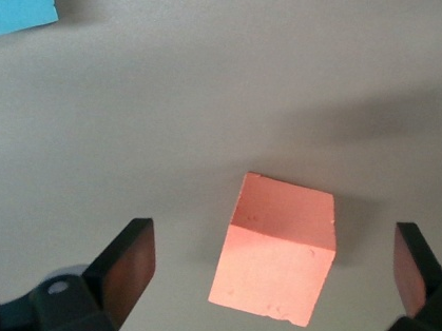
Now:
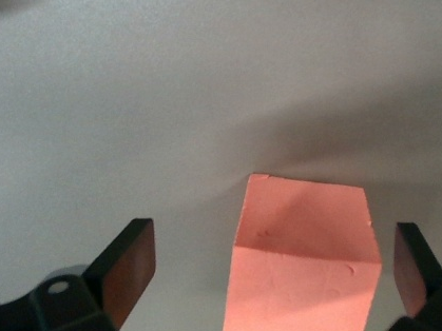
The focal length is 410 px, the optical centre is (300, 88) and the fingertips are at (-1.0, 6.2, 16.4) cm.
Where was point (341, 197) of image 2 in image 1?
[314, 199]
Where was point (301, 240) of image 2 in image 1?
[279, 227]
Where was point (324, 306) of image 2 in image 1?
[289, 278]
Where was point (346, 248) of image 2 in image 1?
[312, 236]
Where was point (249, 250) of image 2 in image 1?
[240, 229]
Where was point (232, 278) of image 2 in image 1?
[224, 248]
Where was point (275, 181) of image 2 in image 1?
[265, 180]
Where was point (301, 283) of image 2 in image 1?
[275, 258]
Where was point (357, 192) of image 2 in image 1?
[327, 197]
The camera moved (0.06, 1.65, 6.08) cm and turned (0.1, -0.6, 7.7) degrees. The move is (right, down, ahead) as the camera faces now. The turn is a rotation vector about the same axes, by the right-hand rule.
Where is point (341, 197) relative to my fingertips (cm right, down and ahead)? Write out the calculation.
Match in image 1: (314, 199)
Lens distortion: small
Corrected for the turn = (314, 199) rotated by (-0.1, 0.6, -7.7) degrees = (333, 197)
Parallax in x = 333 - 341 = -8 px, too small to triangulate
Depth ~ 20.8 cm
Right of the camera = (x - centre x) * depth / focal length = (341 - 300) * 20.8 / 410 = 2.1 cm
Down from the camera = (y - centre y) * depth / focal length = (197 - 88) * 20.8 / 410 = 5.5 cm
From the fingertips = (right, down, depth) - fingertips = (2.1, 5.5, 20.8) - (-1.0, 6.2, 16.4) = (3.1, -0.7, 4.4) cm
Between the fingers? no
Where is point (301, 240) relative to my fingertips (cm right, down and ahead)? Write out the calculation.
Match in image 1: (279, 227)
Lens distortion: small
Corrected for the turn = (279, 227) rotated by (-0.1, 0.6, -7.7) degrees = (302, 229)
Parallax in y = 229 - 240 = -11 px
Pixels from centre = 229 - 88 = 141 px
Depth = (focal length * move down - pixels from centre * move ahead) / parallax = (410 * 1.65 - 141 * 6.08) / (-11) = (676.5 - 857.28) / (-11) = -180.78 / (-11) = 16.4 cm
Right of the camera = (x - centre x) * depth / focal length = (301 - 300) * 16.4 / 410 = 0.0 cm
Down from the camera = (y - centre y) * depth / focal length = (240 - 88) * 16.4 / 410 = 6.1 cm
From the fingertips = (right, down, depth) - fingertips = (0.0, 6.1, 16.4) - (-1.0, 6.2, 16.4) = (1.0, -0.1, 0.0) cm
Between the fingers? yes
